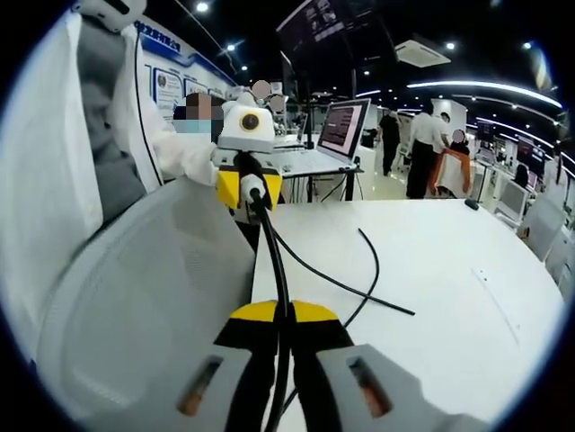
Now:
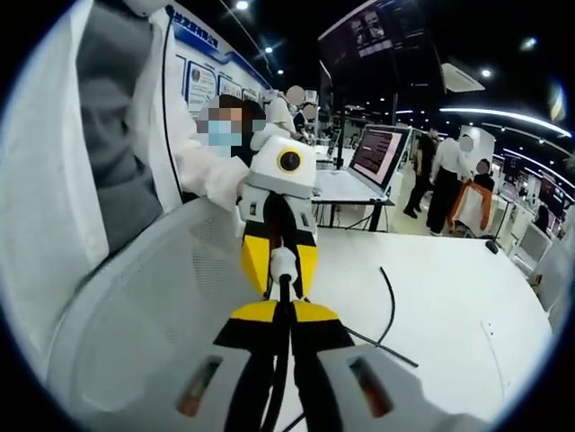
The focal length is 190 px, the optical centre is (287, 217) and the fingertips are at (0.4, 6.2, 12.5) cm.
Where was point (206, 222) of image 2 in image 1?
[187, 200]
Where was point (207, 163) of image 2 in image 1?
[181, 147]
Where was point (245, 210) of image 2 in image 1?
[217, 161]
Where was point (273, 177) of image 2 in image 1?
[238, 138]
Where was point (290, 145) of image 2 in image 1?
[249, 110]
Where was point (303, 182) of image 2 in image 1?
[263, 138]
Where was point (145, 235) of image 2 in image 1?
[133, 209]
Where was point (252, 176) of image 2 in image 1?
[220, 141]
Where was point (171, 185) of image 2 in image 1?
[150, 172]
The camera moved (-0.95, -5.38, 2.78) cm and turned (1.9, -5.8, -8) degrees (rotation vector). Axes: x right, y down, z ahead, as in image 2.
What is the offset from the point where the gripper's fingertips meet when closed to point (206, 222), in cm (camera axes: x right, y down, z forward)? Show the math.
Same point in image 1: (187, 200)
Lens distortion: too large to triangulate
Depth by eye ≈ 29.6 cm
Right of the camera ≈ -13.5 cm
Down from the camera ≈ 0.9 cm
Offset = (right, down, depth) − fingertips = (-13.5, 0.9, 29.6) − (0.4, 6.2, 12.5) = (-13.9, -5.3, 17.1) cm
Between the fingers? no
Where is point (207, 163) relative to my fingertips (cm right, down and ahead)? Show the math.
Same point in image 1: (181, 147)
Lens distortion: too large to triangulate
Depth by eye ≈ 28.8 cm
Right of the camera ≈ -13.2 cm
Down from the camera ≈ -9.0 cm
Offset = (right, down, depth) − fingertips = (-13.2, -9.0, 28.8) − (0.4, 6.2, 12.5) = (-13.6, -15.2, 16.3) cm
Between the fingers? no
